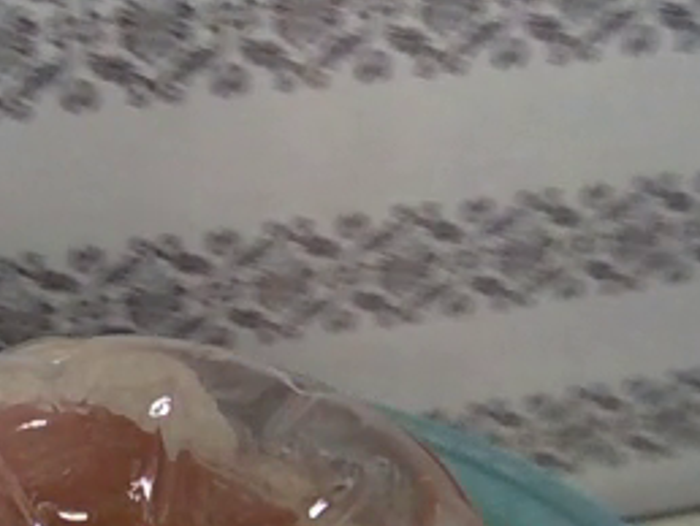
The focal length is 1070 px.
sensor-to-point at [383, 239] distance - 49.6 cm.
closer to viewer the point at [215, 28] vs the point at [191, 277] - The point at [215, 28].
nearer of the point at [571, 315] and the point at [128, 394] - The point at [128, 394].
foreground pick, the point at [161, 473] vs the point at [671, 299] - The point at [161, 473].
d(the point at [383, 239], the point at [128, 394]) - 41.9 cm.
